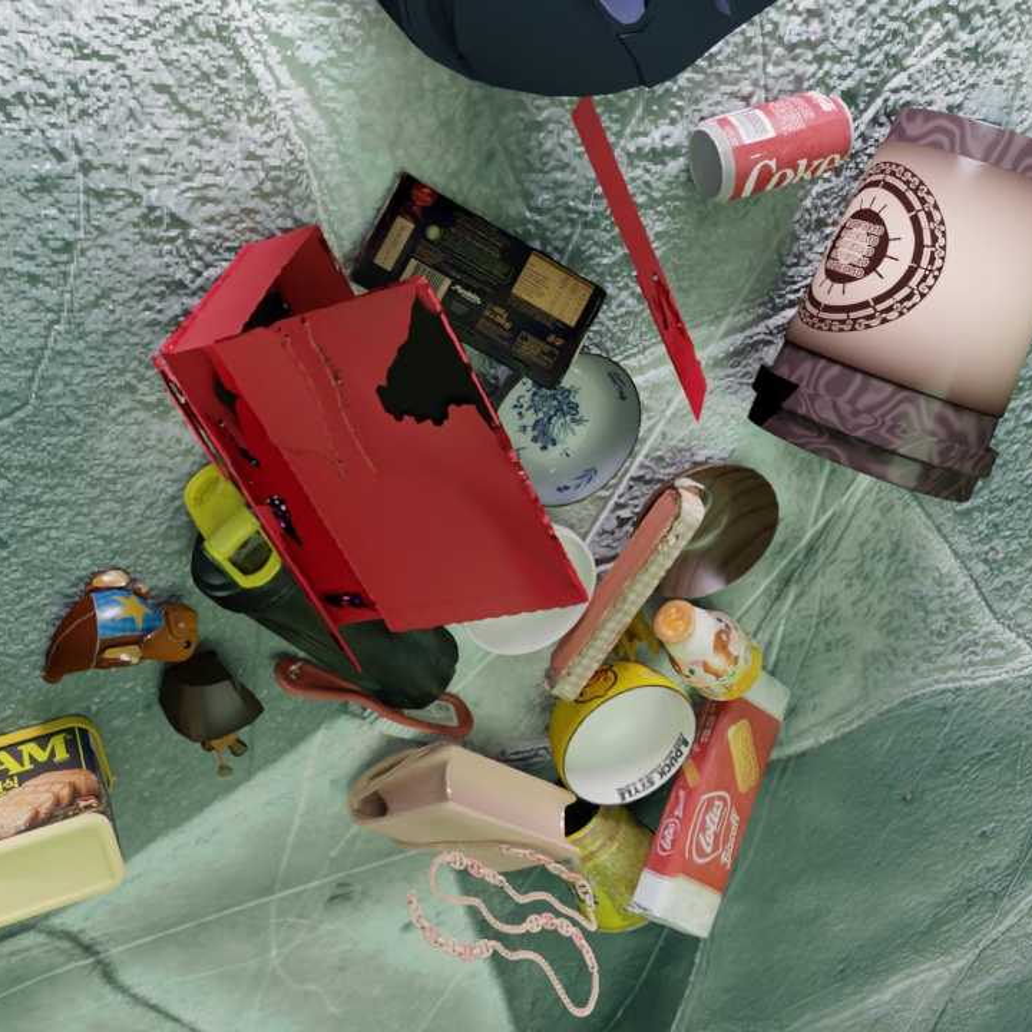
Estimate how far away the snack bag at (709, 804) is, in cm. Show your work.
Edge pixels: (762, 672), (675, 930)
Real size ~ 22.3 cm
Size in pixels = sqrt((762 - 675)**2 + (930 - 672)**2) = 272 px
Focal length ~ 1320 px
Distance = focal length * real size / size in pixels = 1320 * 22.3 / 272 = 108.2 cm
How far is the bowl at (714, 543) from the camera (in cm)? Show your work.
Edge pixels: (633, 525), (778, 525)
Real size ~ 10.9 cm
Size in pixels = 778 - 633 = 145 px
Distance = focal length * real size / size in pixels = 1320 * 10.9 / 145 = 99.2 cm
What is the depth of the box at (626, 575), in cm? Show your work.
Edge pixels: (699, 482), (551, 694)
Real size ~ 18.8 cm
Size in pixels = sqrt((699 - 551)**2 + (694 - 482)**2) = 259 px
Distance = focal length * real size / size in pixels = 1320 * 18.8 / 259 = 95.8 cm
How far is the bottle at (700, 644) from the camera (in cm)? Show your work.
Edge pixels: (663, 603), (749, 690)
Real size ~ 9.6 cm
Size in pixels = sqrt((749 - 663)**2 + (690 - 603)**2) = 122 px
Distance = focal length * real size / size in pixels = 1320 * 9.6 / 122 = 103.9 cm
